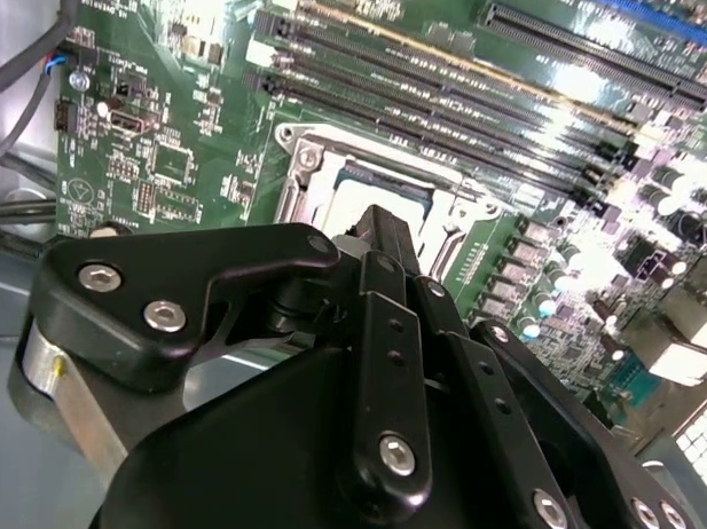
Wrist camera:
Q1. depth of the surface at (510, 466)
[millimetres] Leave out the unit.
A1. 72

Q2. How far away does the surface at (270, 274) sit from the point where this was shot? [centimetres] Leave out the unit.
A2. 10.0

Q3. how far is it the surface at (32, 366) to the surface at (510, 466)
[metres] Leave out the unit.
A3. 0.081

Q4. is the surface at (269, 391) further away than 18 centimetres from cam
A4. no

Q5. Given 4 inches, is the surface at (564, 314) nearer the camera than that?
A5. no

